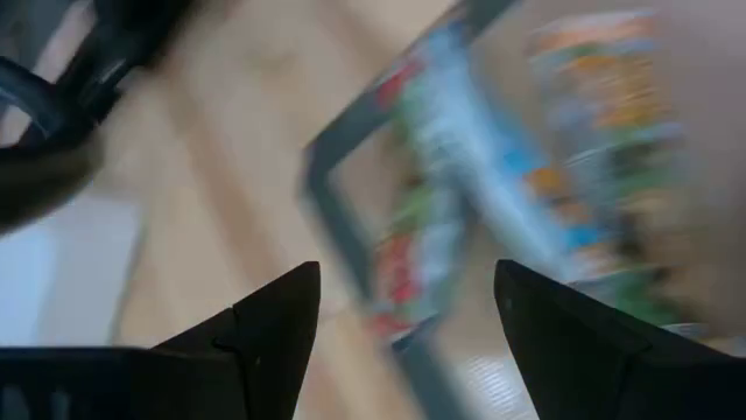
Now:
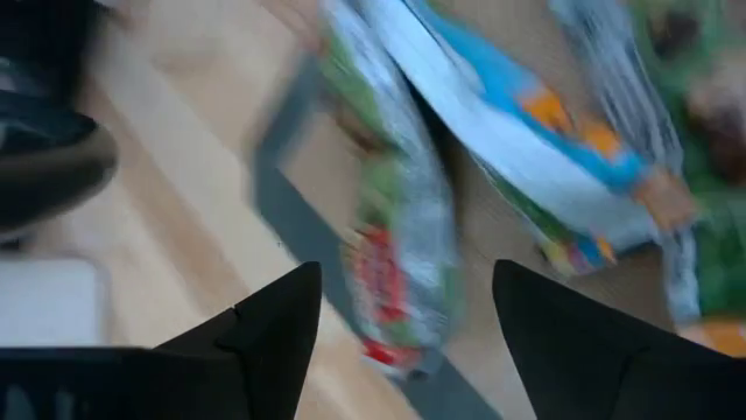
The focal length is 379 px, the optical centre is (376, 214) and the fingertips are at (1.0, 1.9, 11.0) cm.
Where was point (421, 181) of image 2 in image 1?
[446, 207]
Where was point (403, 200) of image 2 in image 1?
[429, 217]
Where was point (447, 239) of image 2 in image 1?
[458, 251]
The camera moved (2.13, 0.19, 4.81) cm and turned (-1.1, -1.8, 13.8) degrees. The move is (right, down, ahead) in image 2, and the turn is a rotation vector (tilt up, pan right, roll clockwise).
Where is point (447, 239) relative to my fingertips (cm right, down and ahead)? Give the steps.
Same point in image 1: (458, 251)
Lens distortion: small
With the camera's turn undone = (458, 251) rotated by (1.1, 1.8, -13.8) degrees = (476, 222)
Parallax in x = 476 - 447 = 29 px
Pixels from centre = 476 - 376 = 100 px
Depth = (focal length * move right - pixels from centre * move ahead) / parallax = (379 * 2.13 - 100 * 4.81) / 29 = (807.27 - 481) / 29 = 326.27 / 29 = 11.3 cm
Right of the camera = (x - centre x) * depth / focal length = (447 - 376) * 11.3 / 379 = 2.1 cm
Down from the camera = (y - centre y) * depth / focal length = (239 - 214) * 11.3 / 379 = 0.7 cm
From the fingertips = (right, down, depth) - fingertips = (2.1, 0.7, 11.3) - (1.0, 1.9, 11.0) = (1.1, -1.2, 0.3) cm
Would closing now pinch that exact spot? maybe
